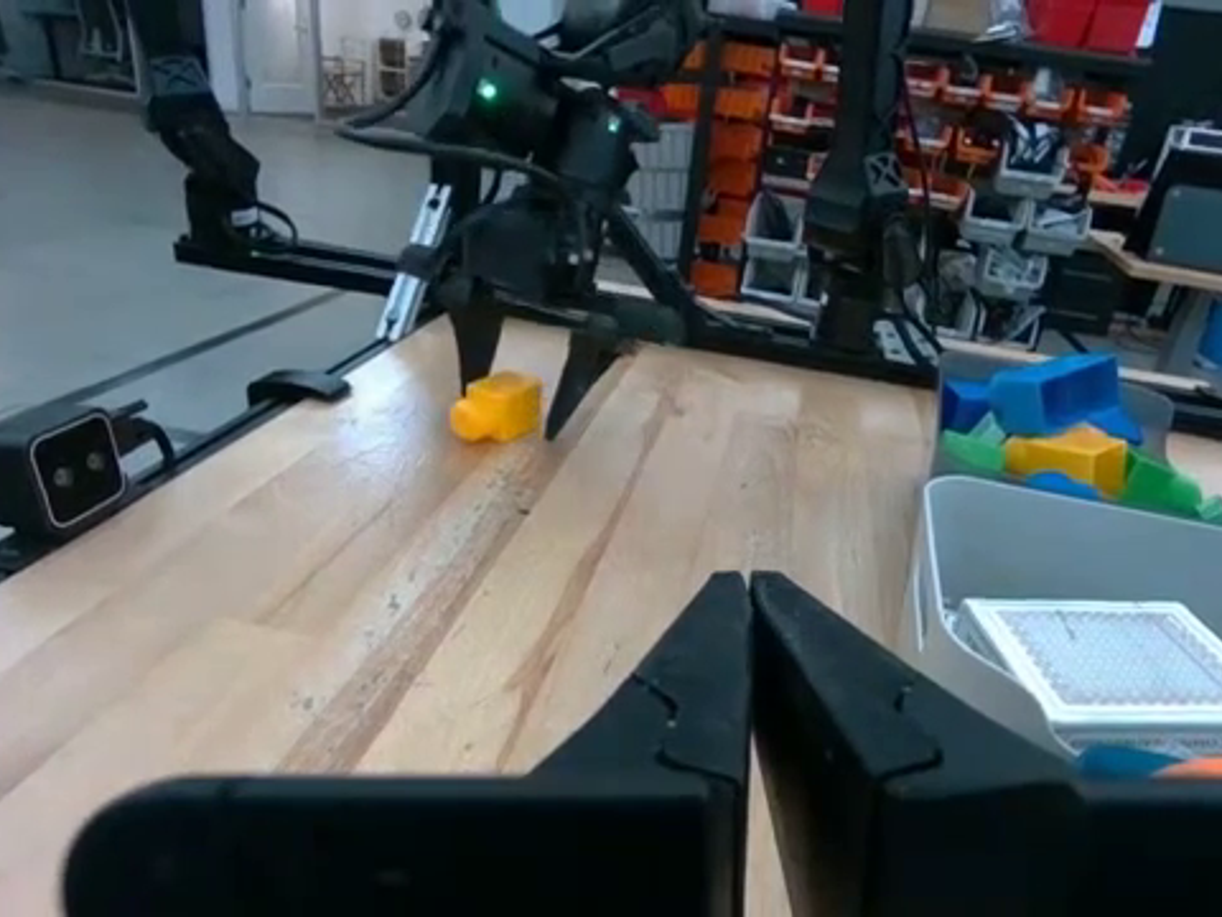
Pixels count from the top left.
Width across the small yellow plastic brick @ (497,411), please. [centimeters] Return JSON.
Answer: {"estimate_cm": 4.1}
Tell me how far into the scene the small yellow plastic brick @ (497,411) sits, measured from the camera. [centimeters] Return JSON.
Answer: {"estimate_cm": 51.4}
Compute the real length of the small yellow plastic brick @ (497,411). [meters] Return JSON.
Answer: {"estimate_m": 0.057}
